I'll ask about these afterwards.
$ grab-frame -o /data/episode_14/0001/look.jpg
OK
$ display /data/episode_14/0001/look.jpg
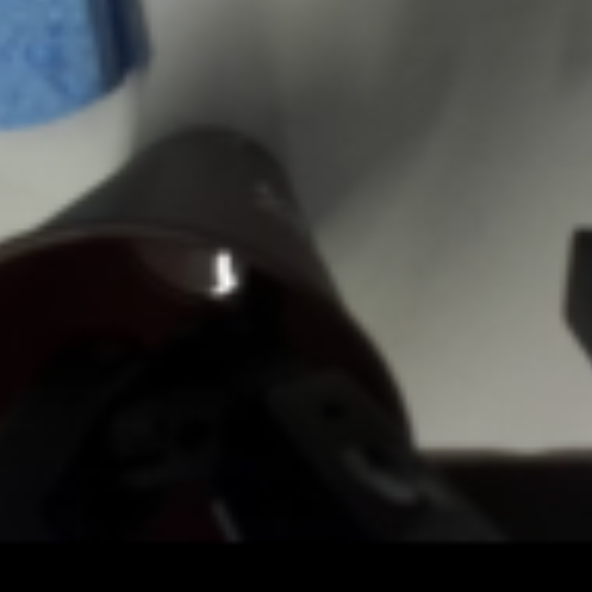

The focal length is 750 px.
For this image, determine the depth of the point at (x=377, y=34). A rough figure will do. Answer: Looks like 22cm.
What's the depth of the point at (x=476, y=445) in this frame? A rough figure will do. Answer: The depth is 29cm.
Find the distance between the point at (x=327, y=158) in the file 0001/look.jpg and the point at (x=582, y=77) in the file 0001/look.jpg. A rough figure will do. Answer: approx 8cm
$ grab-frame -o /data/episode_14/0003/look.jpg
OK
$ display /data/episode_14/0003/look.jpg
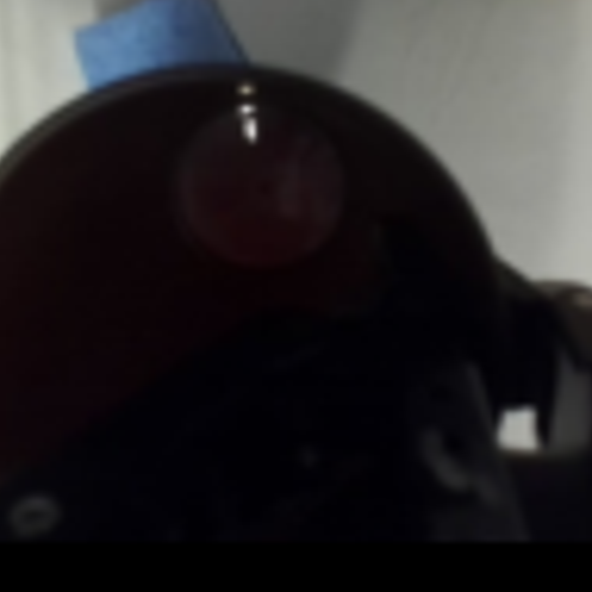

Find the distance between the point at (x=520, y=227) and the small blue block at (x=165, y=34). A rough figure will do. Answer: Best guess: 18cm.
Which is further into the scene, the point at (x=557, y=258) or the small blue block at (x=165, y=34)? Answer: The point at (x=557, y=258) is farther.
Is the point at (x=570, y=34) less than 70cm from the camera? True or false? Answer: true
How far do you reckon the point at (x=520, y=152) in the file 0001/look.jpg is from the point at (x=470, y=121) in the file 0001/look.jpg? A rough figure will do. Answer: Roughly 2cm in a straight line.
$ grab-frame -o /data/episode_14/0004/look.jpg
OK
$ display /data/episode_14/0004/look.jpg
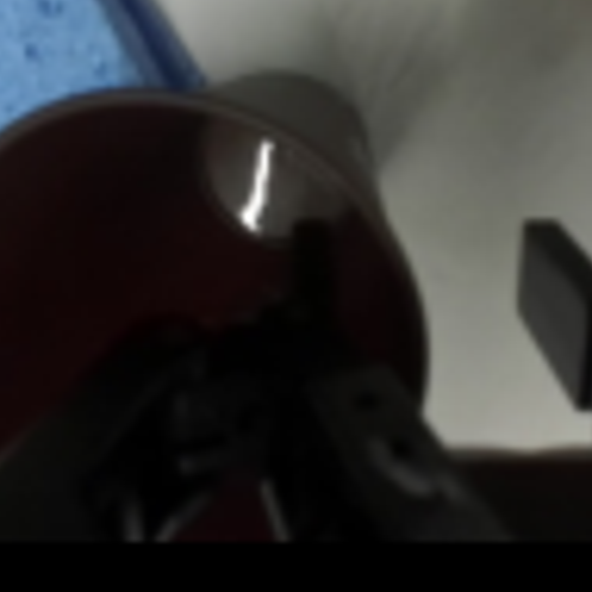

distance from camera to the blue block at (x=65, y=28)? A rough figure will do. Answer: Around 20cm.
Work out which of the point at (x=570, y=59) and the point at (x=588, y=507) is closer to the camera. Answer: The point at (x=588, y=507) is nearer.
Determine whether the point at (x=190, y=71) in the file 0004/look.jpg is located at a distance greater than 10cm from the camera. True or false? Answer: true
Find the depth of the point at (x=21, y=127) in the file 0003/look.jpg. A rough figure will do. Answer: Approximately 33cm.
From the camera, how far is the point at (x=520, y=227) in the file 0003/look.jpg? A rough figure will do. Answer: Looks like 34cm.
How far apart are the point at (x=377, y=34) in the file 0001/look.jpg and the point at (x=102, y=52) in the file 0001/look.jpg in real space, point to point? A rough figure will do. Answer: Roughly 8cm.
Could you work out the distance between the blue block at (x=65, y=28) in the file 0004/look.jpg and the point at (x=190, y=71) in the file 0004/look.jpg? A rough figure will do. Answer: Close to 5cm.
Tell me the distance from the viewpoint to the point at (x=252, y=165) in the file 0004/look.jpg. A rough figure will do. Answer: 22cm or so.
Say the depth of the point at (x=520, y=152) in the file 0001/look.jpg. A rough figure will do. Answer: Roughly 23cm from the viewpoint.
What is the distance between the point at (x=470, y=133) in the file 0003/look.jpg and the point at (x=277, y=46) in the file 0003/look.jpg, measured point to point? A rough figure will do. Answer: approx 9cm
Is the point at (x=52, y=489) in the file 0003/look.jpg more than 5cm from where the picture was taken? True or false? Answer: true
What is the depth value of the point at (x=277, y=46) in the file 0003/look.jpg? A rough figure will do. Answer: It's 31cm away.
